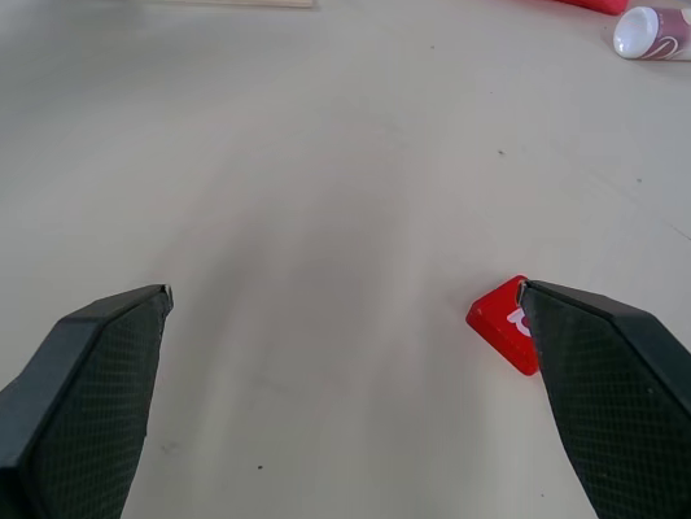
Comparing the point at (628, 16) and the point at (20, 387), the smaller distance from the camera belongs to the point at (20, 387).
The point at (88, 335) sits 6.8 centimeters from the camera.
The distance from the camera to the point at (471, 344) is 18.4 centimeters.
The distance separating the point at (472, 426) and the point at (628, 16) is roughly 41.0 centimeters.
In the depth comparison of the point at (495, 384) and the point at (82, 322), the closer one is the point at (82, 322).
The camera is separated from the point at (472, 426) by 15.9 centimeters.
